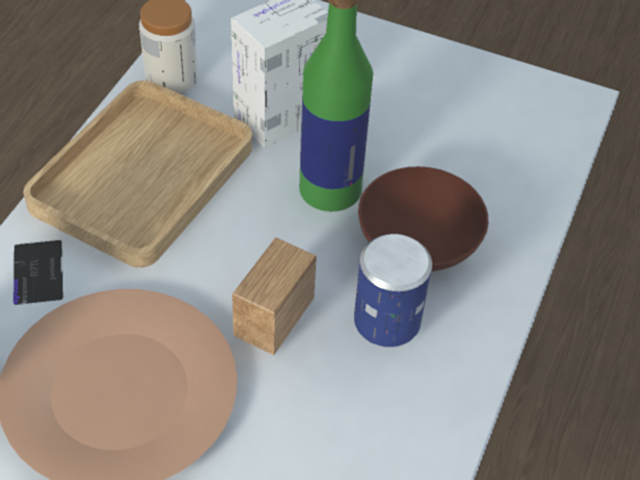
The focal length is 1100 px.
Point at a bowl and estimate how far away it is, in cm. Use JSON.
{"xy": [426, 212], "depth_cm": 130.7}
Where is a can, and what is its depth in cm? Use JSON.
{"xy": [391, 290], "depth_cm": 110.6}
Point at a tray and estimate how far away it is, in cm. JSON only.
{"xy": [139, 172], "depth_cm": 133.3}
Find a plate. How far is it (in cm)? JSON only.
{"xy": [117, 388], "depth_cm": 113.9}
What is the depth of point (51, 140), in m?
2.23
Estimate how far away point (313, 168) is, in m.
1.26
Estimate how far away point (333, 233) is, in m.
1.29
